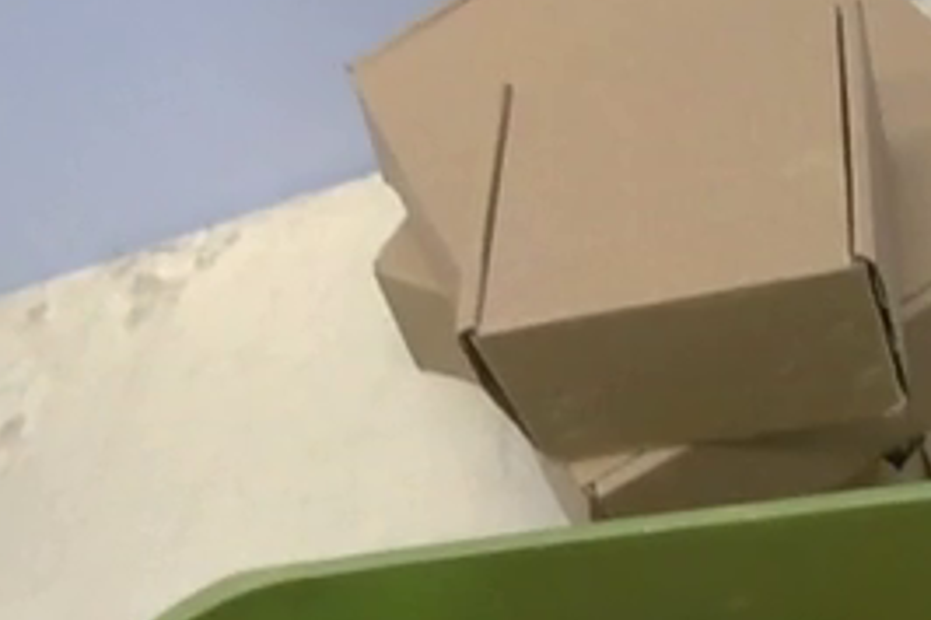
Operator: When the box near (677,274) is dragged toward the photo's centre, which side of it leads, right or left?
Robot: left
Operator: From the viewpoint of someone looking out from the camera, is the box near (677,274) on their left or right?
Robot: right
